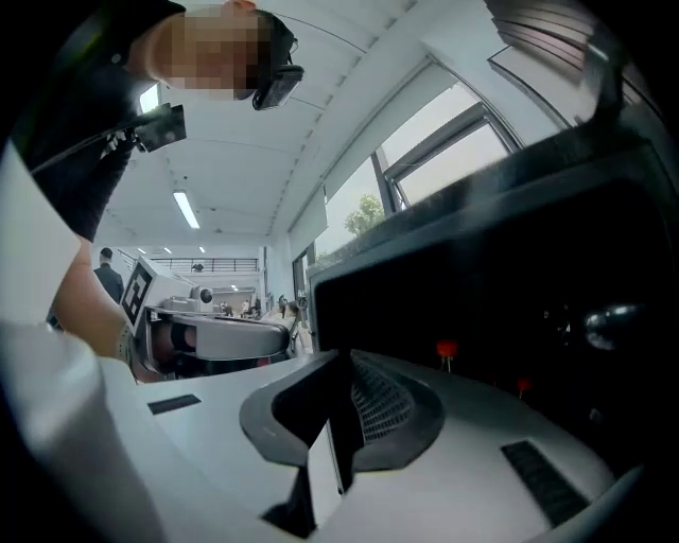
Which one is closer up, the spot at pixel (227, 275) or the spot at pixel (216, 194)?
The spot at pixel (216, 194) is the nearer one.
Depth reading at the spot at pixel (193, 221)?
I'd estimate 2.2 m.
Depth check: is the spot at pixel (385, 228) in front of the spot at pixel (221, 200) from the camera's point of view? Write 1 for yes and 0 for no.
1
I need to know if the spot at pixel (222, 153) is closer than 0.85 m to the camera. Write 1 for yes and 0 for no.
0
